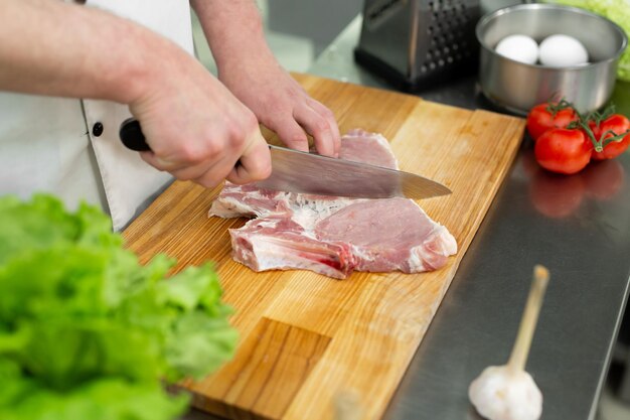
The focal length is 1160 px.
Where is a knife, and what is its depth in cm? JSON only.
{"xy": [321, 172], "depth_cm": 114.1}
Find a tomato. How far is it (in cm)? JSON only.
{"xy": [563, 150], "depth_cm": 122.1}
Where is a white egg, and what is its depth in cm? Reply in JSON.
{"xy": [563, 51], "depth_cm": 132.8}
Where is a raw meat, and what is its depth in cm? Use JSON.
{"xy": [335, 225], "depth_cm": 113.9}
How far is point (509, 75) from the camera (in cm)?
131.6
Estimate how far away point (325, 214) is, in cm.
115.7
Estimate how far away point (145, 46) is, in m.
0.954
